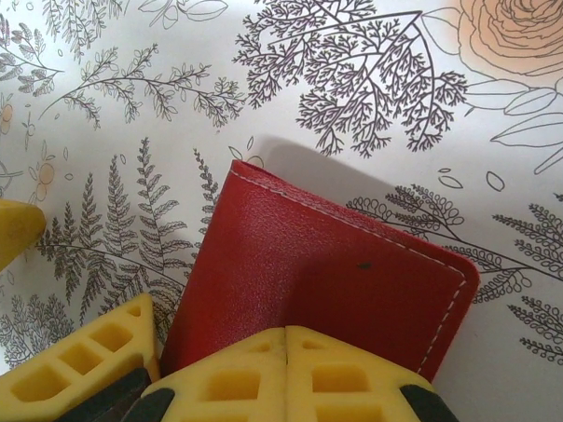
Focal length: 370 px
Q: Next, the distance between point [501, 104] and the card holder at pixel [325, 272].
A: About 2.4 inches
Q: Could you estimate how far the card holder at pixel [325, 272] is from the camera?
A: About 3.6 inches
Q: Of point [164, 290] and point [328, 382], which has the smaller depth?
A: Point [328, 382]
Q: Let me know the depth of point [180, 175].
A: About 5.6 inches
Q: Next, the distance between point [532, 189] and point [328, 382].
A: About 2.6 inches
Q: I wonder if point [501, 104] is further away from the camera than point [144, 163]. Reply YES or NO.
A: NO
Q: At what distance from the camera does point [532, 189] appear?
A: About 3.4 inches
